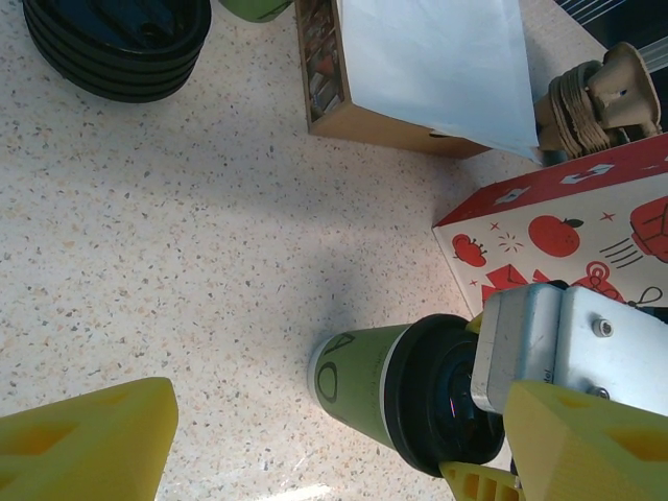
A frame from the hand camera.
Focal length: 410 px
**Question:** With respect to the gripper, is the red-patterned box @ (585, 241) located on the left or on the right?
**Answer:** The red-patterned box @ (585, 241) lies to the gripper's right.

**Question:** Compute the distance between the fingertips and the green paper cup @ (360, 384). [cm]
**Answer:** The distance separating the green paper cup @ (360, 384) from the fingertips is 14.8 centimeters.

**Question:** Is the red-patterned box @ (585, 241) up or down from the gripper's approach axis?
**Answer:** For pointing at the red-patterned box @ (585, 241), the required vertical shift in the gripper frame is down.

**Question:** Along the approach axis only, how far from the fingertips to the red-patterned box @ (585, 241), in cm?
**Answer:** Moving straight along its axis, the tool tip reaches the level of the red-patterned box @ (585, 241) after 21.5 centimeters.

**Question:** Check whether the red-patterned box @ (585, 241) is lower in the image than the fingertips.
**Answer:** No.

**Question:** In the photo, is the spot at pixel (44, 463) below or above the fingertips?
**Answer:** The spot at pixel (44, 463) appears below the fingertips in the photo.

